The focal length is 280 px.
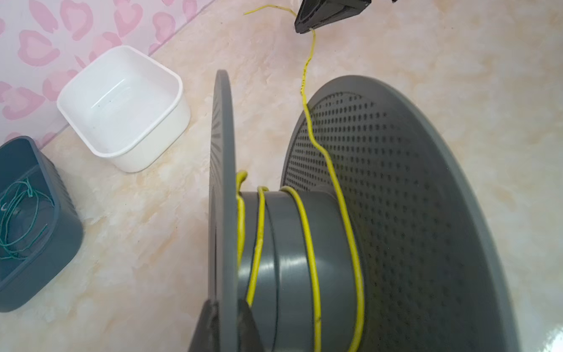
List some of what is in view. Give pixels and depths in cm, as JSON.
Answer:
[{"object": "grey hub", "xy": [290, 274], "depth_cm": 12.2}]

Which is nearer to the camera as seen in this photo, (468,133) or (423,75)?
(468,133)

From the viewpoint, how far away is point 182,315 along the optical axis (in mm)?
305

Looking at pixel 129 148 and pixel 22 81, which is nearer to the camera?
pixel 129 148

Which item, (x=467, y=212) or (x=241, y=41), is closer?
(x=467, y=212)

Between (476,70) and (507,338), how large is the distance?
1.371 feet

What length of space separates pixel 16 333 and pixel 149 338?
0.192 meters

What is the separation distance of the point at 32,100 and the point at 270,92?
0.445 metres

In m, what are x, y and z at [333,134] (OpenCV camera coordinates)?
(0.025, -0.021, 0.153)

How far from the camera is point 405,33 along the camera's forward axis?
0.461 m

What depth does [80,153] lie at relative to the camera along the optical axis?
44.2 centimetres

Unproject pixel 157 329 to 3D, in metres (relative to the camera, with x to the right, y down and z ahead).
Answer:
(-0.137, 0.157, 0.300)

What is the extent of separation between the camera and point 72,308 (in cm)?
31.8

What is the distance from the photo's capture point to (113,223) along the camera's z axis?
0.368 m

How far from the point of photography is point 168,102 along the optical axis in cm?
46.6

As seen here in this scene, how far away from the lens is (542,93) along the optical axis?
38.2cm

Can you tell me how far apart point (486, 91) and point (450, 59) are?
6.3 centimetres

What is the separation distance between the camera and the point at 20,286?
29.4cm
